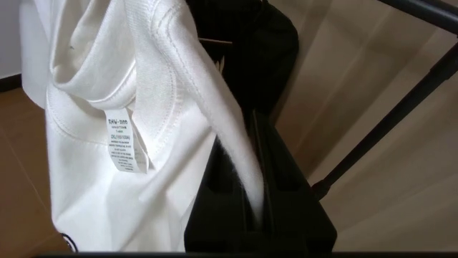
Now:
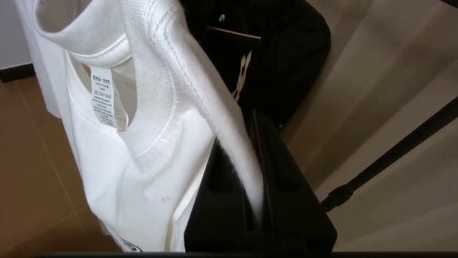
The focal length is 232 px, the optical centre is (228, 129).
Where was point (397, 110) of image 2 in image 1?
[368, 102]
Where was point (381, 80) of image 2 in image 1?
[351, 74]
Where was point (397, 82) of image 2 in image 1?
[365, 75]
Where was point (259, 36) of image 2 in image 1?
[230, 41]
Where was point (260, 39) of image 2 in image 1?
[232, 43]
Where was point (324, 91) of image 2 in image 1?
[299, 88]
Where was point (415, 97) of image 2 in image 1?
[382, 88]
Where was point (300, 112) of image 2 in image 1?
[279, 111]
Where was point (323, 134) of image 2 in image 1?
[303, 130]
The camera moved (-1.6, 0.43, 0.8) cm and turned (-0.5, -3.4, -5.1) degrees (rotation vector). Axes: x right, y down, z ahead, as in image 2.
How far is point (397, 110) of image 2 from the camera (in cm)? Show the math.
In image 1: (368, 102)
Lens distortion: small
Without the rotation = (368, 102) rotated by (0.5, 3.4, 5.1) degrees = (390, 113)
Parallax in x = 390 - 397 = -7 px, too small to triangulate
Depth: about 59.8 cm
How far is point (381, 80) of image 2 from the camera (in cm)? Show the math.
In image 1: (351, 74)
Lens distortion: small
Without the rotation = (351, 74) rotated by (0.5, 3.4, 5.1) degrees = (374, 82)
Parallax in x = 374 - 381 = -7 px, too small to triangulate
Depth: about 60.5 cm
